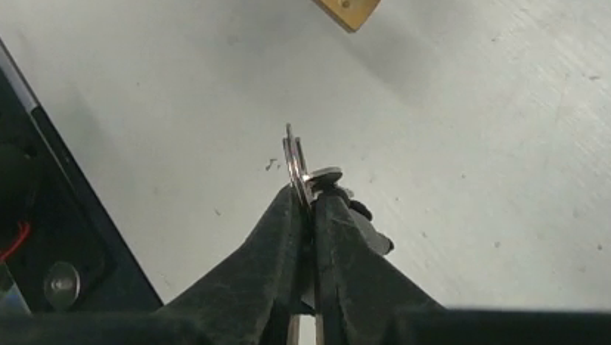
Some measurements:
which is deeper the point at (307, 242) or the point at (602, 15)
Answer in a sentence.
That's the point at (602, 15).
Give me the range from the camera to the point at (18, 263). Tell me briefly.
44.0 cm, roughly.
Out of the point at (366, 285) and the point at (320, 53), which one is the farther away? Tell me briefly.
The point at (320, 53), I'd say.
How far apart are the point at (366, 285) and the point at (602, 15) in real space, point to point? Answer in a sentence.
The distance is about 26.3 cm.
